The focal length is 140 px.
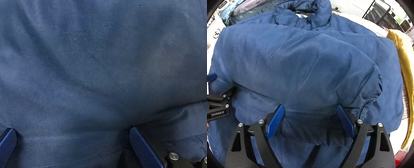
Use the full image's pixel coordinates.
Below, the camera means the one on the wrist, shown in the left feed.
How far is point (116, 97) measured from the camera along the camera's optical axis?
0.366ft

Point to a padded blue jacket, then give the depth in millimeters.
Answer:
(84, 53), 111 millimeters

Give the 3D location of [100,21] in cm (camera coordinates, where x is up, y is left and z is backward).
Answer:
(5.4, 0.1, -11.2)

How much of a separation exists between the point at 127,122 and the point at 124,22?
0.09m

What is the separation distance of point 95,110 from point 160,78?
6.2cm

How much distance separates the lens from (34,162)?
0.318 ft

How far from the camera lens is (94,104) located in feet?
0.36

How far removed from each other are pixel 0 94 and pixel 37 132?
0.159 feet

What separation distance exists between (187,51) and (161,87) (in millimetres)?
45

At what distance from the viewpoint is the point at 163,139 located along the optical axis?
0.12 m

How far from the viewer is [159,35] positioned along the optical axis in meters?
0.11

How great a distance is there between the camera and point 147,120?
121 mm

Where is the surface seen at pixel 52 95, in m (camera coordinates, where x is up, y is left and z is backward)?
(-0.009, 0.040, -0.105)

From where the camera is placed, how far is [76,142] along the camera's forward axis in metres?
0.11

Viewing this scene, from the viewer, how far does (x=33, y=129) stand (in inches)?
3.99
